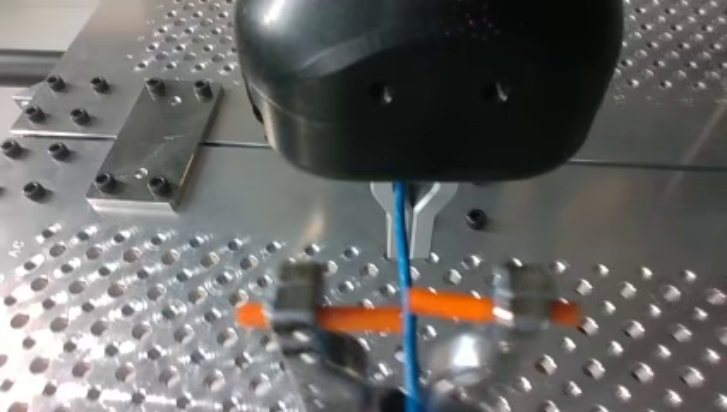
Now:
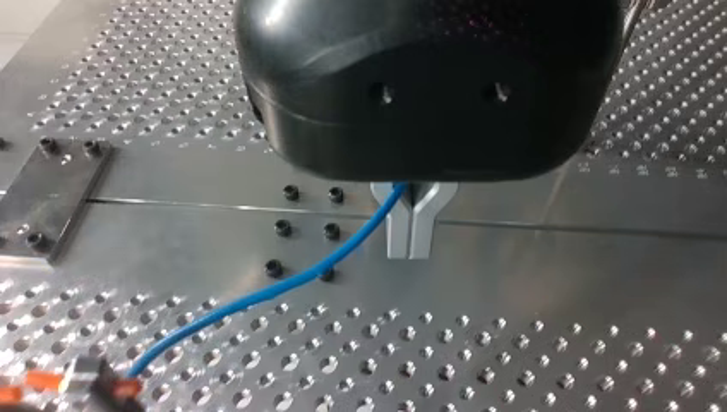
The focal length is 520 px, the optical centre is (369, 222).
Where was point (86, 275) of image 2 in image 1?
[214, 221]
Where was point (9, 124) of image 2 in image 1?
[109, 67]
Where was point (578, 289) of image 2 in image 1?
out of view
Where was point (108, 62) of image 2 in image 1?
[205, 2]
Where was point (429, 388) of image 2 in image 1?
[615, 345]
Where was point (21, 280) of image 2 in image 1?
[145, 226]
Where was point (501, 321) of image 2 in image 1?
[686, 271]
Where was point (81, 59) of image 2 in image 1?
out of view
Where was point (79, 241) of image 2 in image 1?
[201, 185]
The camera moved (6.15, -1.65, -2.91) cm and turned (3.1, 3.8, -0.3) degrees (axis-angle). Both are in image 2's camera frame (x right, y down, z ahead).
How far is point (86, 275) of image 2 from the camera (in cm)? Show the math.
Same point in image 1: (214, 221)
Lens distortion: small
Corrected for the turn = (214, 221) rotated by (-3.1, -3.8, 0.3) degrees = (175, 249)
Shift in x = 175 - 86 = 89 px
Pixels from centre = 175 - 369 = -194 px
Depth = (focal length * move right - pixels from centre * move ahead) / shift = (520 * 6.15 - (-194) * (-2.91)) / 89 = (3198 - 564.54) / 89 = 2633.46 / 89 = 29.6 cm
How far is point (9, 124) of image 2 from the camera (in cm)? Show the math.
Same point in image 1: (109, 67)
Lens distortion: small
Corrected for the turn = (109, 67) rotated by (-3.1, -3.8, 0.3) degrees = (69, 91)
Shift in x = 69 - 9 = 60 px
Pixels from centre = 69 - 369 = -300 px
Depth = (focal length * move right - pixels from centre * move ahead) / shift = (520 * 6.15 - (-300) * (-2.91)) / 60 = (3198 - 873) / 60 = 2325 / 60 = 38.8 cm
